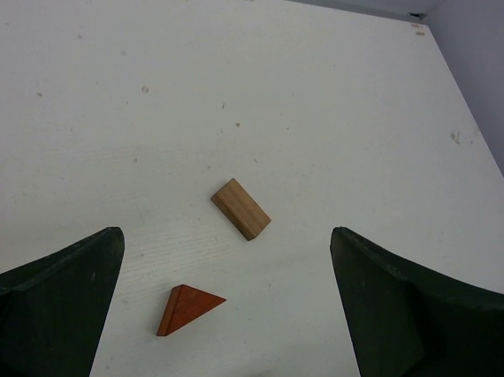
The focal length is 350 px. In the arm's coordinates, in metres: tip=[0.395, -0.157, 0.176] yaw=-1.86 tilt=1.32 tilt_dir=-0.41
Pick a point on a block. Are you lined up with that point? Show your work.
Block: pixel (232, 199)
Spot straight below the gripper: (145, 306)
Offset right in the picture ≈ 0.071 m
Offset up in the picture ≈ 0.105 m
Picture right, in the arm's axes = (cos(yaw), sin(yaw)) = (cos(-1.86), sin(-1.86)) = (-0.285, -0.958)
Picture up, in the arm's axes = (-sin(yaw), cos(yaw)) = (0.958, -0.285)
Move = offset right × picture right + offset up × picture up = 0.071 × (-0.285, -0.958) + 0.105 × (0.958, -0.285) = (0.080, -0.098) m
New position = tip + move = (0.395, -0.157) + (0.080, -0.098) = (0.475, -0.255) m
Length of the move = √(0.080² + (-0.098)²) = 0.127 m
Lined up (within 0.02 m)? 0.127 ≥ 0.02, so no
